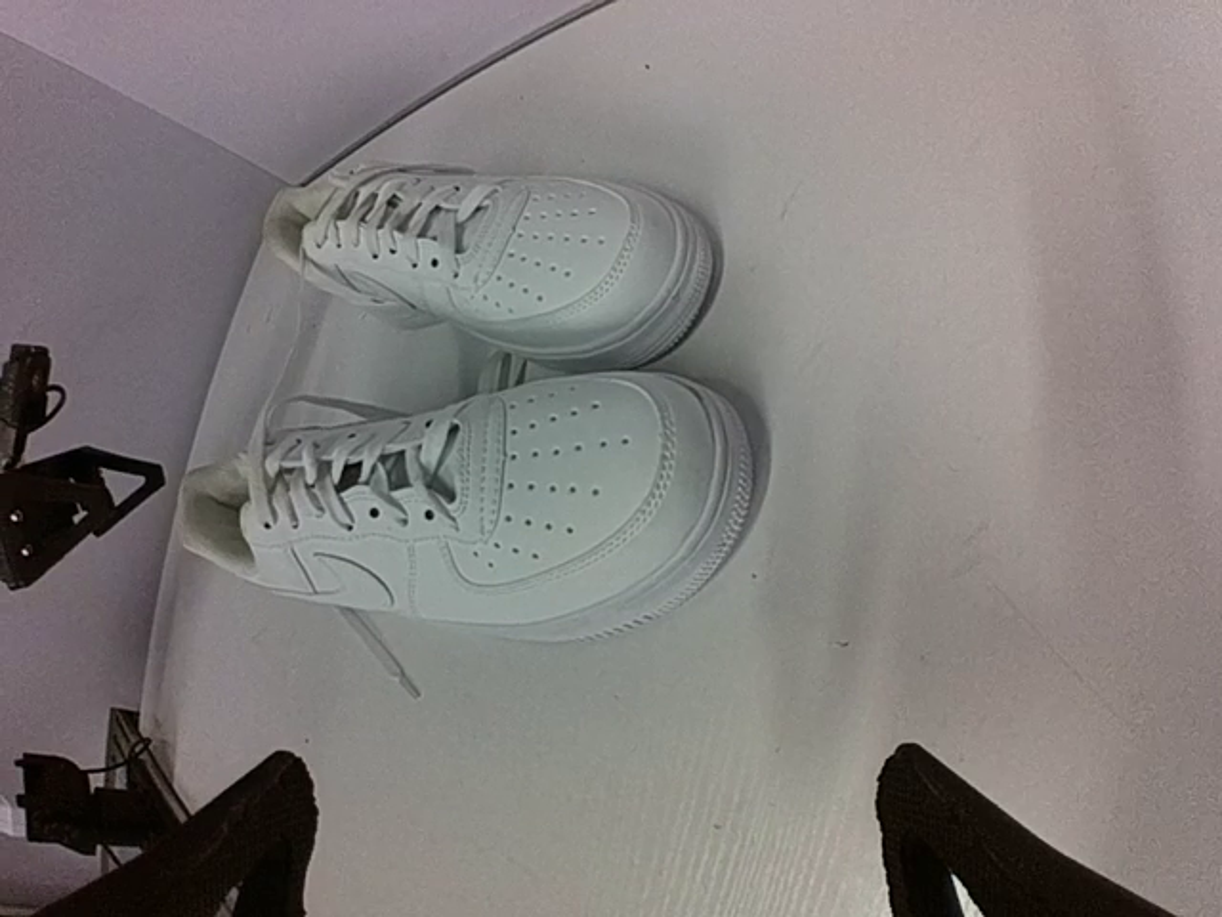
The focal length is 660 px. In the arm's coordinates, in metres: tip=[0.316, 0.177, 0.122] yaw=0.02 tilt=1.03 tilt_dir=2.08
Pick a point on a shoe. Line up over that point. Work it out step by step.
Shoe: at (575, 276)
Spot straight below the gripper: (851, 741)
Offset right in the image ≈ -0.071 m
Offset up in the image ≈ 0.178 m
Image right, in the arm's axes = (cos(yaw), sin(yaw)) = (cos(0.02), sin(0.02)) = (1.000, 0.020)
Image up, in the arm's axes = (-sin(yaw), cos(yaw)) = (-0.020, 1.000)
Move = offset right * image right + offset up * image up = -0.071 * (1.000, 0.020) + 0.178 * (-0.020, 1.000) = (-0.075, 0.177) m
Target = tip + move = (0.316, 0.177) + (-0.075, 0.177) = (0.241, 0.354) m
Length of the move = sqrt((-0.075)^2 + 0.177^2) = 0.192 m
Lined up to begin with (within 0.02 m)? 0.192 >= 0.02, so no
